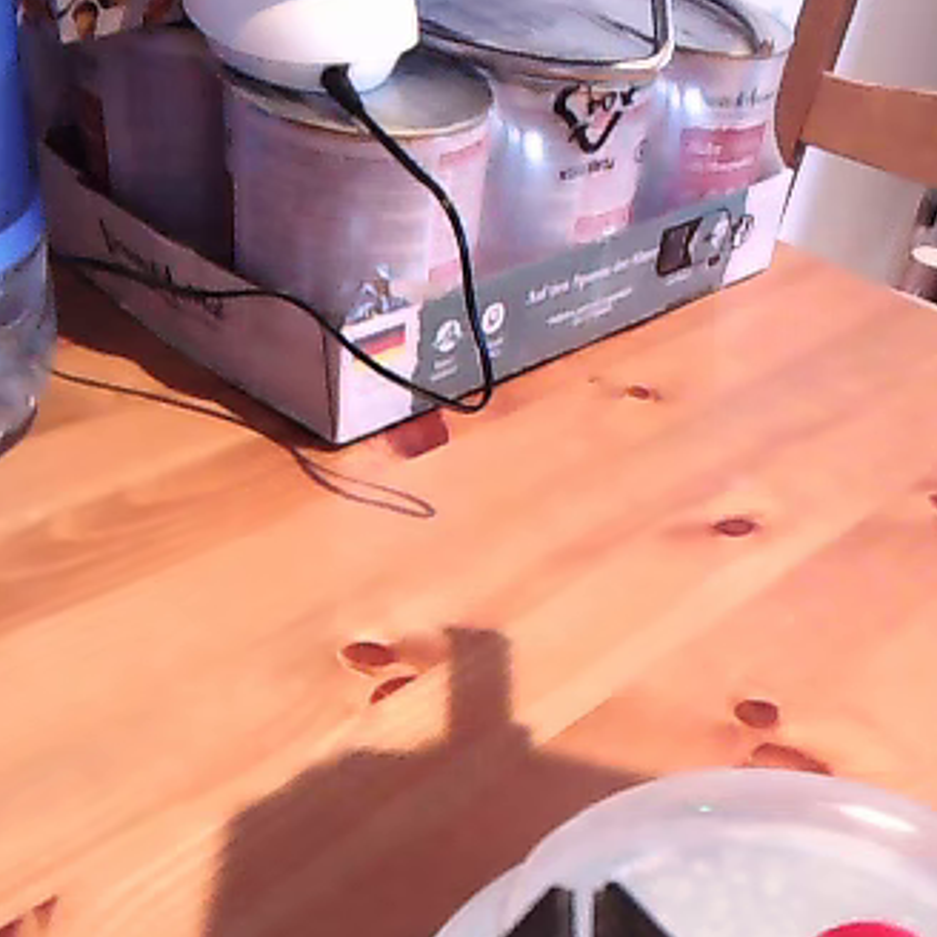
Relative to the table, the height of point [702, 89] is 4.3 inches.
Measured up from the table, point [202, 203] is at 2.6 inches.
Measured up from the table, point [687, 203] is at 2.2 inches.
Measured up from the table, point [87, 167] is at 2.2 inches.
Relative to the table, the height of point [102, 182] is 2.2 inches.
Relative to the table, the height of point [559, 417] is 0.0 inches.
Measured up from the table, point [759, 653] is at 0.0 inches.
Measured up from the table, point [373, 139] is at 4.6 inches.
